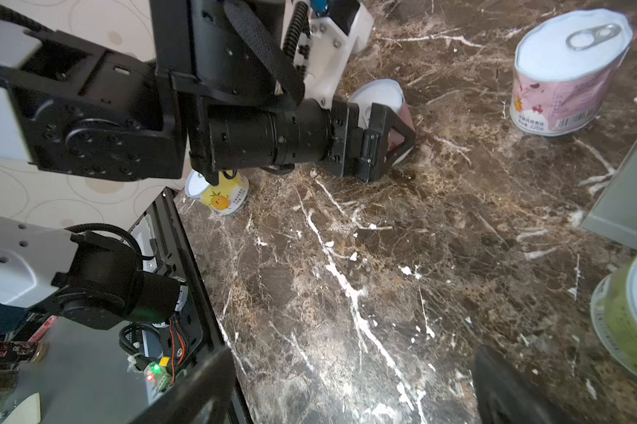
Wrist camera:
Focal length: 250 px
Query: Check whether the yellow can at [223, 197] sits less than 600 mm away from the jaw tips. Answer yes or no.
Result: yes
Query: In a straight line, how far is the pink can at [570, 54] from the fingertips? Tell me briefly.
Result: From the end effector fingertips to the pink can at [570, 54] it is 272 mm.
